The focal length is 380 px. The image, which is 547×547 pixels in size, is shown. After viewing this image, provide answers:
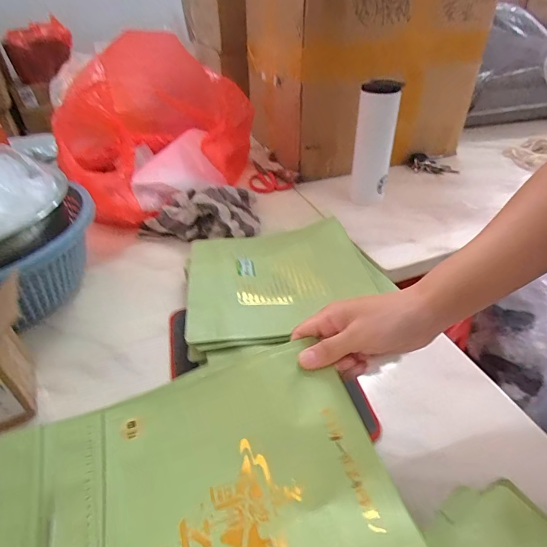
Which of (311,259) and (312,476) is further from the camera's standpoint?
(311,259)

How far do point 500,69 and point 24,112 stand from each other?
223.8 cm

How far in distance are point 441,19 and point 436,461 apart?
0.799 m

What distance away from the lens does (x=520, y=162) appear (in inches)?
36.14

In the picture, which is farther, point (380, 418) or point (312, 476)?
point (380, 418)

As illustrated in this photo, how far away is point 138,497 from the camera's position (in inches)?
10.86

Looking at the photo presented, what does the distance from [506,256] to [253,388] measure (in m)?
0.239

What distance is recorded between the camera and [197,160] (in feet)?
2.825

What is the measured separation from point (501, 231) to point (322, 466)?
24.4 cm

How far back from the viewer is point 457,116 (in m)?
0.884

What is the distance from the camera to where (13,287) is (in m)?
0.437

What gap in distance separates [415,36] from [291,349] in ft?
2.350

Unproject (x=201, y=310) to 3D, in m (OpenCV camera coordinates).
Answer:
(-0.089, 0.046, 0.467)

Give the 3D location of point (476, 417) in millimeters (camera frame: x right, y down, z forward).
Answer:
(213, 150, 394)

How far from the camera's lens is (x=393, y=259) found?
608 mm

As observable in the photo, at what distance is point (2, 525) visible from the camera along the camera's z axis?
29.8 centimetres

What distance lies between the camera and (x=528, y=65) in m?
1.058

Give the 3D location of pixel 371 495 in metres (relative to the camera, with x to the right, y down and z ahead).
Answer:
(0.070, 0.158, 0.268)

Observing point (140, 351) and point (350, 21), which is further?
point (350, 21)

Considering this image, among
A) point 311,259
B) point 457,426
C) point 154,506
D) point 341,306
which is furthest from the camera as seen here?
point 311,259

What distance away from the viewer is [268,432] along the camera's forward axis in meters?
0.299

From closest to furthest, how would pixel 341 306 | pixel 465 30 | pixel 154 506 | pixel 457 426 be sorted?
pixel 154 506 → pixel 341 306 → pixel 457 426 → pixel 465 30

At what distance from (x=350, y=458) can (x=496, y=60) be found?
3.877 feet
